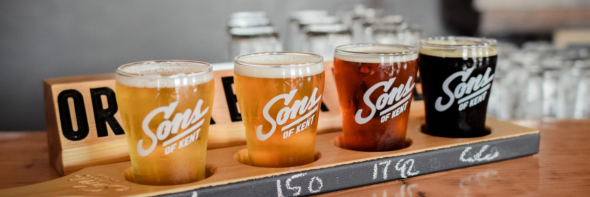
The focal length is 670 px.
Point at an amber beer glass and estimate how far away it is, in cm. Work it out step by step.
Pixel: (166, 118)
Edge pixels: (162, 60), (169, 183)
Size in pixels = √((169 − 162)² + (183 − 60)²) = 123 px
Real size ≈ 9.0 cm
Depth = focal length × real size ÷ size in pixels = 670 × 9.0 ÷ 123 = 49.0 cm
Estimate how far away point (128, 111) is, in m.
0.491
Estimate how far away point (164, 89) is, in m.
0.479
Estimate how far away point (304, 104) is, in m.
0.527
